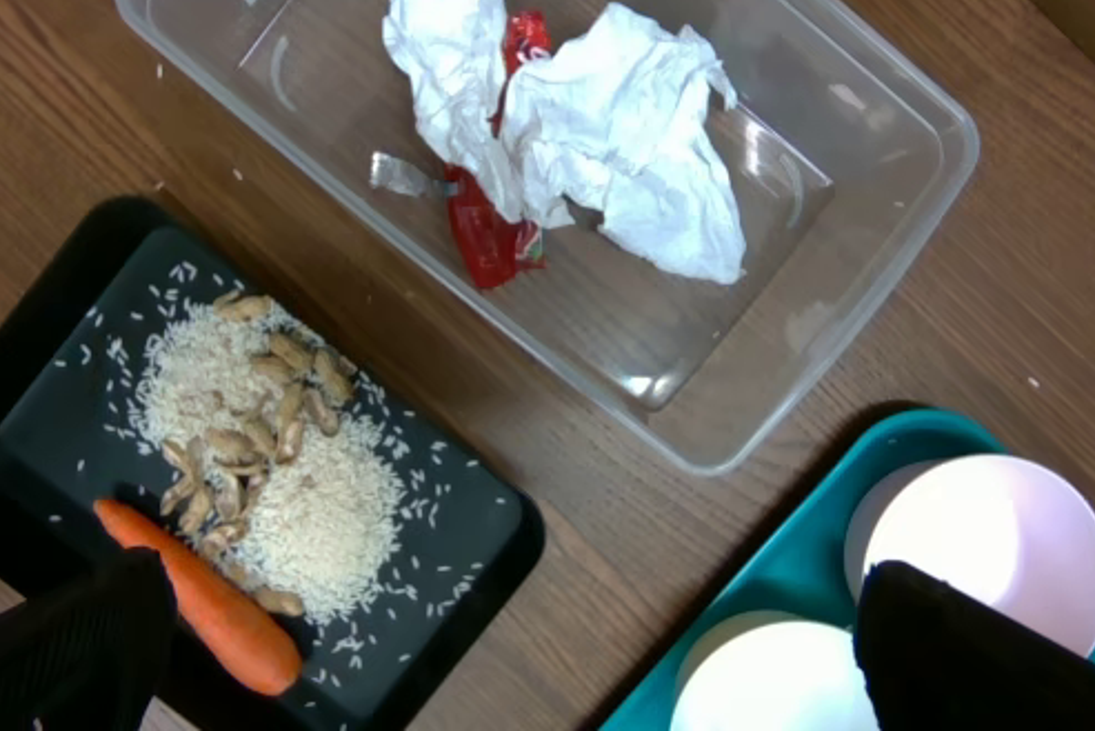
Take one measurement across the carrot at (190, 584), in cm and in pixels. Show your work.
Actual size ≈ 13.2 cm
Opposite edges: (106, 500), (290, 684)
Size in pixels = √((290 − 106)² + (684 − 500)²) = 260 px
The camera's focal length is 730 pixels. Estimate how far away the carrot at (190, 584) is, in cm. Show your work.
Depth = focal length × actual size / size in pixels = 730 × 13.2 / 260 = 37.1 cm
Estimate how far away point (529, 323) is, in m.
0.382
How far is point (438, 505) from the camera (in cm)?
38.1
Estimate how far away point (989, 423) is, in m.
0.389
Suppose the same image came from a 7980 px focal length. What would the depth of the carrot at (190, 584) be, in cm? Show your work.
Depth = focal length × actual size / size in pixels = 7980 × 13.2 / 260 = 405.1 cm
